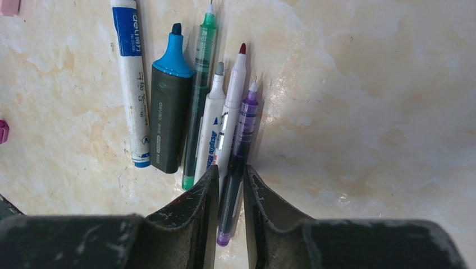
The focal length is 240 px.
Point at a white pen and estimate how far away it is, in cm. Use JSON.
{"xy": [215, 97], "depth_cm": 14.0}
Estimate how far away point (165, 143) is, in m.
0.16
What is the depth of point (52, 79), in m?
0.22
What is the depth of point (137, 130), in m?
0.17
